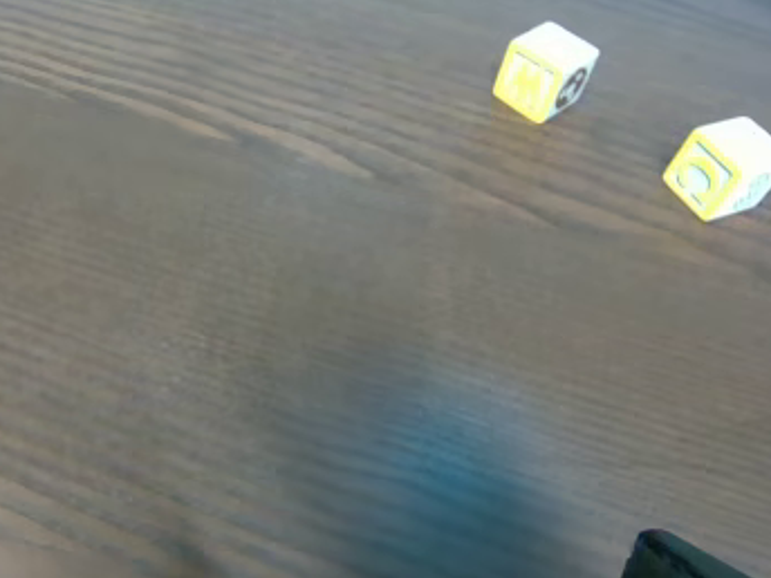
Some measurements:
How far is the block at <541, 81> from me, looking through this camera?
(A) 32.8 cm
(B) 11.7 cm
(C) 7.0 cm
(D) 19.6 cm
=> A
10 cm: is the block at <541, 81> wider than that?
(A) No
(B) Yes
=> A
